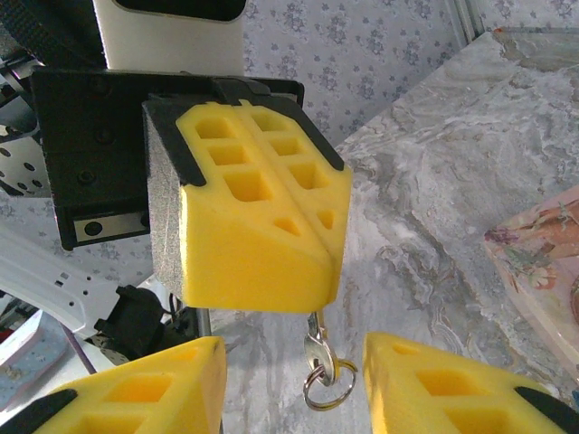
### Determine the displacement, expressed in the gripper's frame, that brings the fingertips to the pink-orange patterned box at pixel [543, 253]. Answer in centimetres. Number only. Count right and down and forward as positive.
[17.8, 5.6, 14.2]

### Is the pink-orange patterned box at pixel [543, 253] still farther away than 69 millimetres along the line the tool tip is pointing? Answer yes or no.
yes

